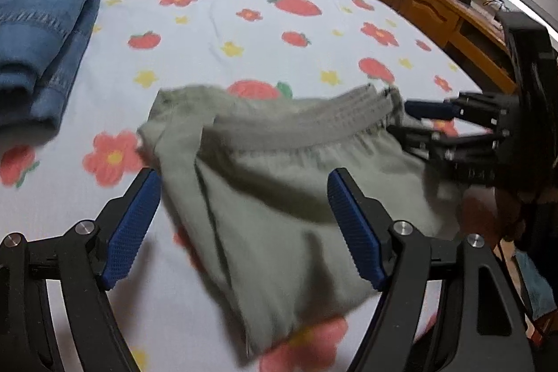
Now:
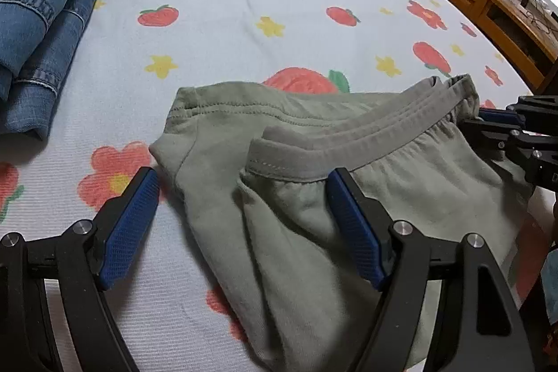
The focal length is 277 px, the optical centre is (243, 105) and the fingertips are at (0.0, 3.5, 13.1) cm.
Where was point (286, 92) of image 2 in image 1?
[240, 96]
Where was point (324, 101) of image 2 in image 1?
[269, 104]
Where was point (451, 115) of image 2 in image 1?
[382, 121]
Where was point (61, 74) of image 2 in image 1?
[70, 80]
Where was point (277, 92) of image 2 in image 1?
[233, 96]
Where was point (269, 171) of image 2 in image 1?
[221, 147]
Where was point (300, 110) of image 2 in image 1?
[248, 108]
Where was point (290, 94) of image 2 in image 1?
[242, 98]
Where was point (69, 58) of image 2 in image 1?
[75, 69]
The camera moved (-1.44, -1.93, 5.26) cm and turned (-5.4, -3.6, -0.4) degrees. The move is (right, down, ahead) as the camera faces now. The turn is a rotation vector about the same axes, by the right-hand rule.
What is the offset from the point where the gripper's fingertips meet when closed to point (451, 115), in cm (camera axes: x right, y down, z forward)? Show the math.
In image 1: (382, 121)
Lens distortion: too large to triangulate
Depth by eye ≈ 13.8 cm
Right of the camera ≈ 13.2 cm
Down from the camera ≈ 0.7 cm
Offset = (right, down, depth) - fingertips = (13.2, 0.7, 13.8) - (0.0, 3.5, 13.1) = (13.2, -2.8, 0.7) cm
Between the fingers? no
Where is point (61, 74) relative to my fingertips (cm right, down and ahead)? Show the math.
In image 1: (70, 80)
Lens distortion: too large to triangulate
Depth by eye ≈ 14.0 cm
Right of the camera ≈ -10.9 cm
Down from the camera ≈ -1.9 cm
Offset = (right, down, depth) - fingertips = (-10.9, -1.9, 14.0) - (0.0, 3.5, 13.1) = (-10.9, -5.4, 0.9) cm
Between the fingers? no
